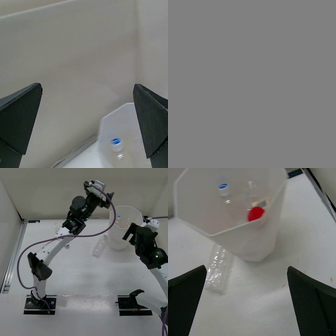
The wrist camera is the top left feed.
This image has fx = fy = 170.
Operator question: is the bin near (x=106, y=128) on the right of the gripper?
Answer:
Yes
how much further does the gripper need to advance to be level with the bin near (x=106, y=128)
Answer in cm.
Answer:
6.3
